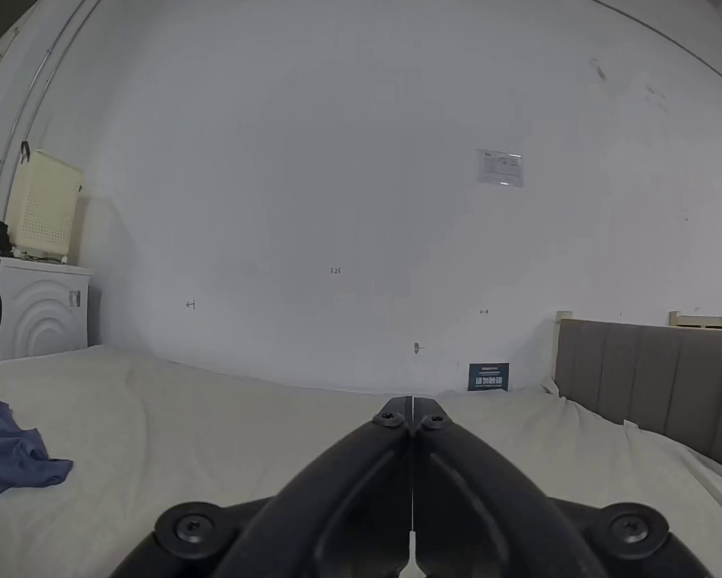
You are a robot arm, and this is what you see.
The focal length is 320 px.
**Question:** Please tell me the depth of the spot at (142,294) as seen from the camera. [feet] Tell me briefly.
**Answer:** Close to 4.3 feet.

**Question:** In this picture, how far from the camera is the spot at (635,80)? [feet] Tell me briefly.
**Answer:** 3.9 feet or so.

**Question:** I'm trying to tell which is farther from the camera, the spot at (280,83) or the spot at (481,414). Tell me briefly.
**Answer:** The spot at (280,83) is farther.

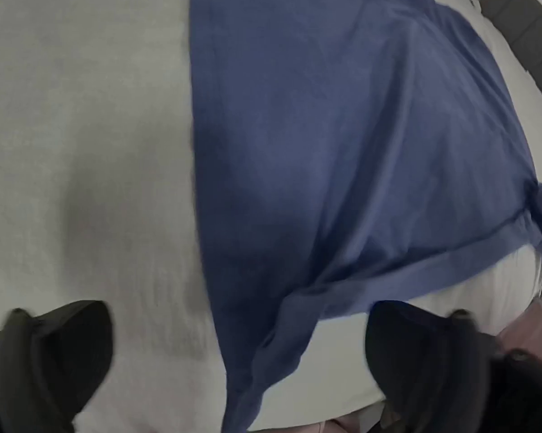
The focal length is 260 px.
**Question:** Please tell me the depth of the spot at (332,288) as seen from the camera. [feet] Tell me briefly.
**Answer:** Close to 0.5 feet.

**Question:** In this picture, how far from the camera is the spot at (89,325)? [feet] Tell me briefly.
**Answer:** 0.2 feet or so.

**Question:** I'm trying to tell which is farther from the camera, the spot at (329,106) or the spot at (125,129). Tell me briefly.
**Answer:** The spot at (329,106) is farther.

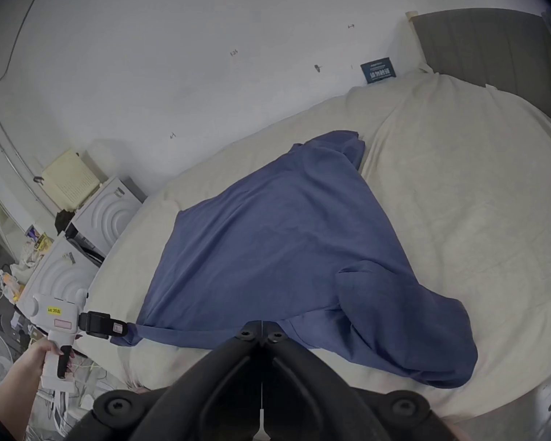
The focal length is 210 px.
**Question:** Please tell me the depth of the spot at (196,159) as seen from the camera. [feet] Tell me briefly.
**Answer:** Close to 4.3 feet.

**Question:** In this picture, how far from the camera is the spot at (169,255)? [feet] Tell me briefly.
**Answer:** 1.7 feet or so.

**Question:** I'm trying to tell which is farther from the camera, the spot at (224,92) or the spot at (131,142). Tell me briefly.
**Answer:** The spot at (131,142) is farther.

